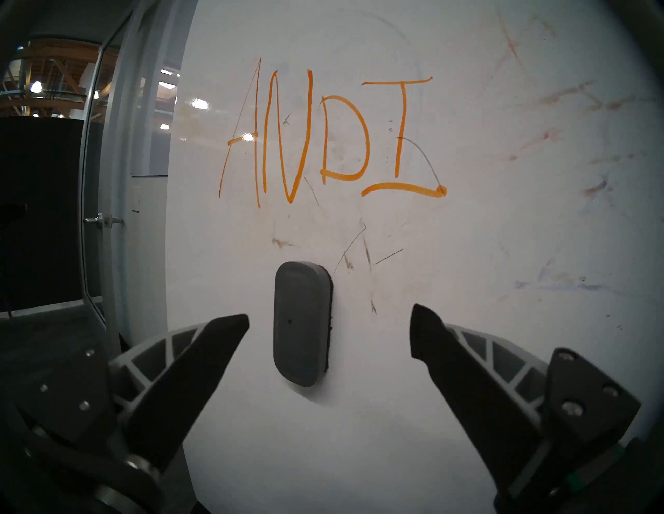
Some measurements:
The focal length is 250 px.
Question: What's the z-distance of the eraser near x=299, y=323 from the camera?
Answer: 0.238 m.

Question: In this image, which is closer: point x=213, y=332 or point x=378, y=412?
Answer: Point x=213, y=332.

Question: Give me the range from the camera to point x=187, y=71.
Answer: 0.359 m.

